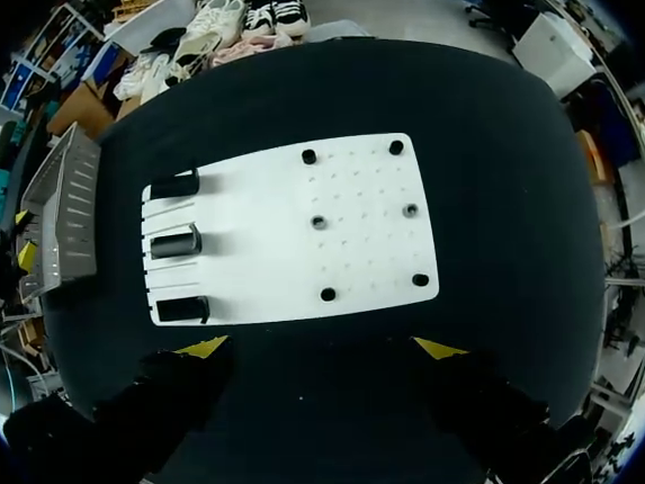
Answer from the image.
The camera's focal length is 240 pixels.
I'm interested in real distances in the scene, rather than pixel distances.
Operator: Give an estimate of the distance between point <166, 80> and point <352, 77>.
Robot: 583 millimeters
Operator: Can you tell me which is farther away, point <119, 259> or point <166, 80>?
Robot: point <166, 80>
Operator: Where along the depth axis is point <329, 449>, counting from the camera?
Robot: 192 millimeters
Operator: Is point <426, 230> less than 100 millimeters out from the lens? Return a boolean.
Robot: false
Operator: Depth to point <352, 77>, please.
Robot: 224 millimeters
